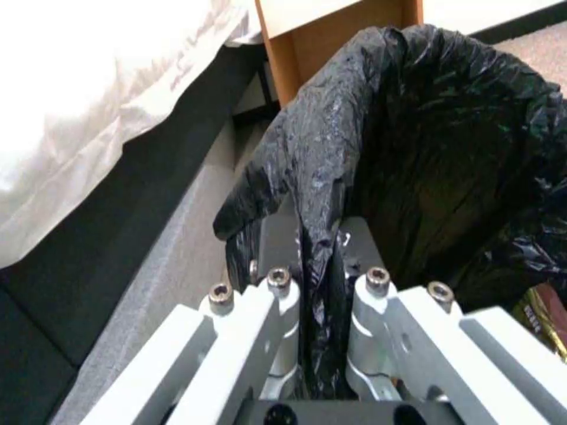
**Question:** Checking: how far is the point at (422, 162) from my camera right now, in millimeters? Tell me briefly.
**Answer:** Maybe 191 mm.

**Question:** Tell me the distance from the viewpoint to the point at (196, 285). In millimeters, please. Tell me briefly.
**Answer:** Somewhere near 501 mm.

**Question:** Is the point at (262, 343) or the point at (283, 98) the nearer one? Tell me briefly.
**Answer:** The point at (262, 343) is closest.

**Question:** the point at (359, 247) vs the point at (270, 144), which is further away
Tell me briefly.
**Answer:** I'd go with the point at (270, 144).

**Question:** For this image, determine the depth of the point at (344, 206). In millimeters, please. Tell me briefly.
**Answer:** Roughly 110 mm from the viewpoint.

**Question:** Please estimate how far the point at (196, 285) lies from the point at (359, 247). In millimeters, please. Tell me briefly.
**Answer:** 446 mm or so.

